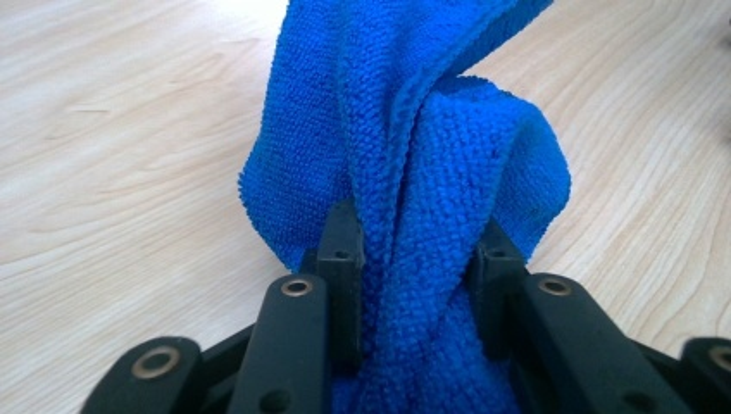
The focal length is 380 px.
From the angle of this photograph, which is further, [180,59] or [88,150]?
[180,59]

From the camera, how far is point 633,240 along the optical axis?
0.182 m

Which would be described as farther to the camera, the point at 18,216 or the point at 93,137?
the point at 93,137

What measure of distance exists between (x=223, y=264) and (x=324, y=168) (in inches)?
3.30

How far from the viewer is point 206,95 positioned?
217 millimetres

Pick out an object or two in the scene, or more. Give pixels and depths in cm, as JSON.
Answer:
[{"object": "blue cloth", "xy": [431, 173], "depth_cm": 8.5}]

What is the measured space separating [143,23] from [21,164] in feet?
0.391

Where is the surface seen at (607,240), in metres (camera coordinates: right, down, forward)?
(0.118, 0.016, 0.182)

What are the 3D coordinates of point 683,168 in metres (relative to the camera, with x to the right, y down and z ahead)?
(0.176, -0.022, 0.205)

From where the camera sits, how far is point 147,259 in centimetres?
16.8

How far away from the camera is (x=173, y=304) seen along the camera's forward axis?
0.521ft

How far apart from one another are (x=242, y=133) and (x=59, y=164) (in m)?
0.093

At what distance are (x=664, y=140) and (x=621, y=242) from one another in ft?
0.264

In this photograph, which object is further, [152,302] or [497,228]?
[152,302]

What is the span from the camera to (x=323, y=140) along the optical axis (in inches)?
4.43

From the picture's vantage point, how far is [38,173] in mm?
188

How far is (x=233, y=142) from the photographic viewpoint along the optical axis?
0.202 metres

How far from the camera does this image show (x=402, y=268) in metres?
0.085
